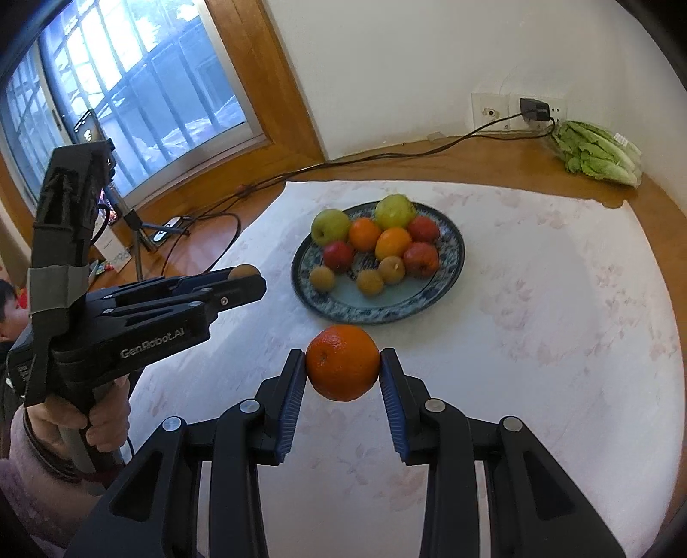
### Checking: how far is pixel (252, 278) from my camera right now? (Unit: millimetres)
Depth: 171 millimetres.

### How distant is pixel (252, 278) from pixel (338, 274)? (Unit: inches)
About 4.4 inches apart.

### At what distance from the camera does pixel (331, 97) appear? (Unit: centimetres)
It's about 41.1 centimetres away.

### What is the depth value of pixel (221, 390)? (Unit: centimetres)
That's 22.1 centimetres.

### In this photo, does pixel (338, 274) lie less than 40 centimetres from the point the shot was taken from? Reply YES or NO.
YES

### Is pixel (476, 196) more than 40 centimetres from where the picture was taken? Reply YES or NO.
NO

